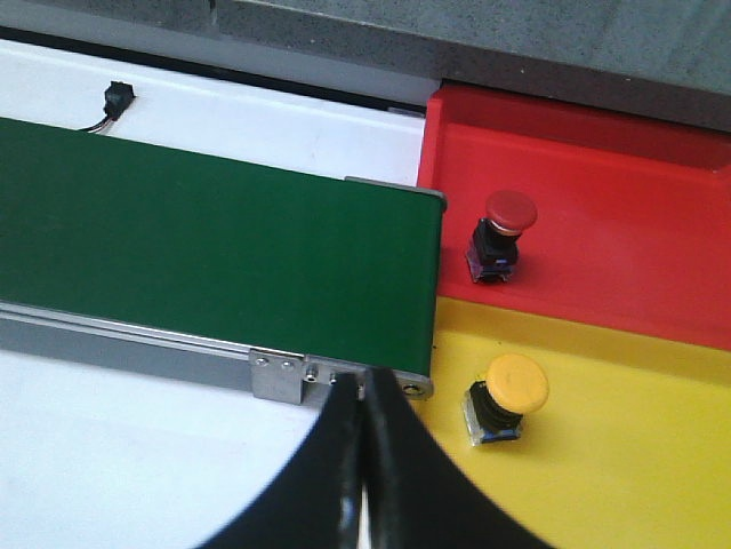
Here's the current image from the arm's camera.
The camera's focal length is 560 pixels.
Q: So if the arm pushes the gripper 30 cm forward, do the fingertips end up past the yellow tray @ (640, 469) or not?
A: yep
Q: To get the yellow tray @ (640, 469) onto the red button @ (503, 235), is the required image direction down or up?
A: up
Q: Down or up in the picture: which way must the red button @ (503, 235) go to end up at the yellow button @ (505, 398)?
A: down
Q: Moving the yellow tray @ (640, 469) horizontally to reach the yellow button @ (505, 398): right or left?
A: left
